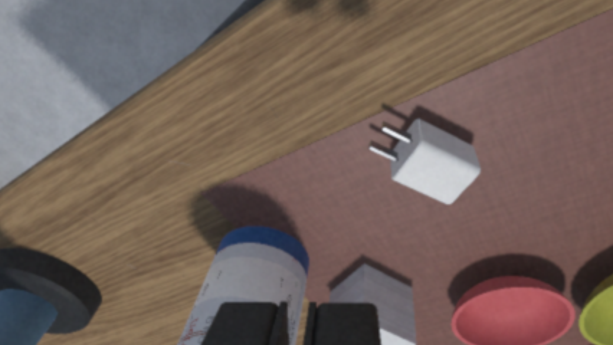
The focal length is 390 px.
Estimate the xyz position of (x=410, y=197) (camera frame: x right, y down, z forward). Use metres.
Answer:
(0.064, 0.015, 0.226)

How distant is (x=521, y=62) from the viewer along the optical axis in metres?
0.17

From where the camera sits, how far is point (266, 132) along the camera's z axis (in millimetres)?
214

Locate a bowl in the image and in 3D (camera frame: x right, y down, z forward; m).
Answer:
[511, 315], at (0.156, 0.108, 0.275)

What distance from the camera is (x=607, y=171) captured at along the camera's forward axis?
0.635ft

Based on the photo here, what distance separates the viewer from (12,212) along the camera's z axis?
0.29 meters

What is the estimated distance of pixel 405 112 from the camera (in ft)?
0.63

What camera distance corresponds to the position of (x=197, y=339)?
0.663 feet

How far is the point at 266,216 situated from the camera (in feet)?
0.83

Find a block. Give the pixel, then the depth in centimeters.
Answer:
[389,306], 25.4 centimeters

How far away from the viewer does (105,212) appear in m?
0.27

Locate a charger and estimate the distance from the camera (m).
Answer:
[430,160], 0.178 m
